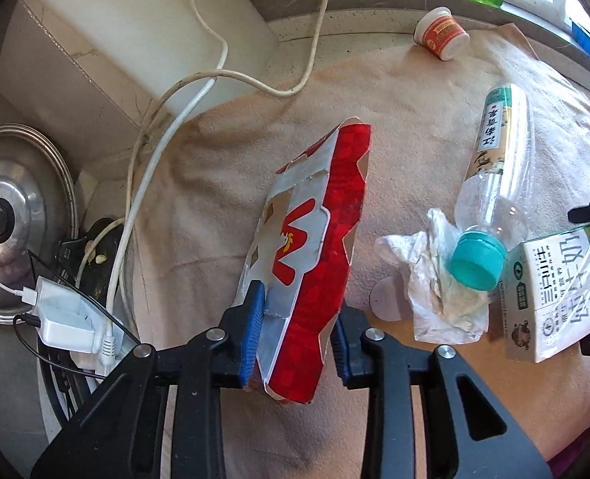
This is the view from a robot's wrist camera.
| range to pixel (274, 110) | 8.8 inches. |
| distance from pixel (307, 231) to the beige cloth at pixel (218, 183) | 5.5 inches. |
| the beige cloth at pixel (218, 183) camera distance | 8.5 inches. |
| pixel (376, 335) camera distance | 3.1 inches. |
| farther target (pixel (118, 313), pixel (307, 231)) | Pixel (118, 313). |
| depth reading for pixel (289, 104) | 8.8 inches. |
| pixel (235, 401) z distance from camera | 5.8 inches. |
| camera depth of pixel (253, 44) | 10.7 inches. |
